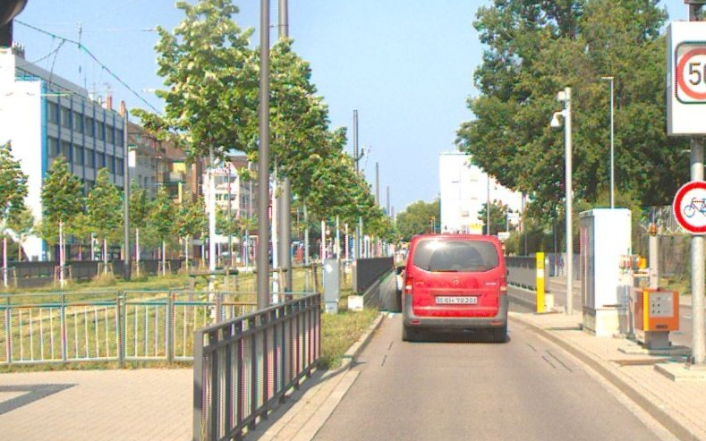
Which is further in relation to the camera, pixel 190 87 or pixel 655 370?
pixel 190 87

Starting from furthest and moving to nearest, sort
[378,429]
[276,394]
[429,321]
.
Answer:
[429,321]
[276,394]
[378,429]

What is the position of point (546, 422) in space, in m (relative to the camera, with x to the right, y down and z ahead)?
(1.76, 1.76, 13.05)

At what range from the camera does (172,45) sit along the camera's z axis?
22286mm

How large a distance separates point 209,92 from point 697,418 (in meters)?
11.0

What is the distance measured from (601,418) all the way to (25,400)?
18.9 feet

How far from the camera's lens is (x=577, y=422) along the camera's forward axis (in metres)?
13.0

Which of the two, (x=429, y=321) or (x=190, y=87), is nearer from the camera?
(x=190, y=87)

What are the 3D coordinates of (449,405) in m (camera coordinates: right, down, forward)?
(0.97, 1.78, 14.51)

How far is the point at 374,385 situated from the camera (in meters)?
16.7

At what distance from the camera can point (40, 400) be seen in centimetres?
1469

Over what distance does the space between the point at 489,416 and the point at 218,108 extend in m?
9.30

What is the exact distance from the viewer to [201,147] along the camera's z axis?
74.5ft

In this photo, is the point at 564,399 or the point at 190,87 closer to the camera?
the point at 564,399

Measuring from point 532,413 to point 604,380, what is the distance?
377 cm

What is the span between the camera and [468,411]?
46.2 ft

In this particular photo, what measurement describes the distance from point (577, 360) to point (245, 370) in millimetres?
9510

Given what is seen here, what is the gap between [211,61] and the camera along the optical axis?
866 inches

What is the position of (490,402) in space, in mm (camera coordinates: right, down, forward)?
(1431, 1792, 14896)

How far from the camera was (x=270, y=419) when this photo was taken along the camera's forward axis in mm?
13139

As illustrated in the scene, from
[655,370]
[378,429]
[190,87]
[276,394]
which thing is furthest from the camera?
[190,87]

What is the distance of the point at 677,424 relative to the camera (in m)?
12.5

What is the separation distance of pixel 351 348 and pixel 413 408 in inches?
290
